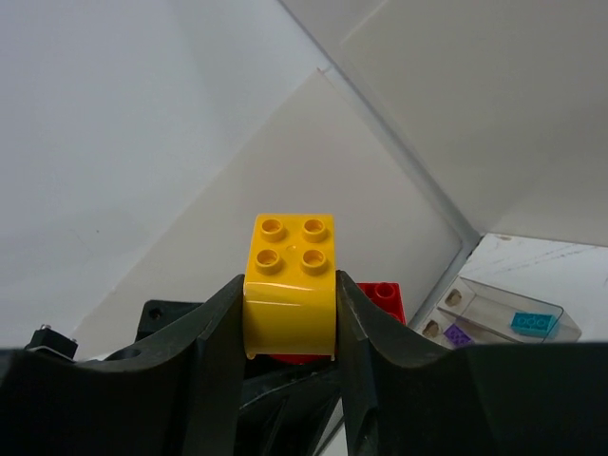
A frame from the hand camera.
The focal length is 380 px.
(1) What's the depth of the spot at pixel 107,217 in this frame? I need it in mm. Digits only.
Solution: 691
(2) What is the distance between the camera and the spot at pixel 575,68? I need it in mm. Digits only.
Solution: 434
(3) The spot at pixel 427,281 or the spot at pixel 43,312: which one is farther away from the camera?
Solution: spot at pixel 427,281
(4) How far into the scene is the spot at pixel 302,186, counting from the camera? I need it in mm. Digits only.
Solution: 816
(5) The spot at pixel 107,217 and the spot at pixel 241,265: distance? I need it in mm. Digits only.
Solution: 269
(6) What is the distance between the camera and the spot at pixel 537,273? I need it in mm. Digits only.
Solution: 701
(7) the depth at the spot at pixel 241,265? I need it in mm. Digits only.
Solution: 783
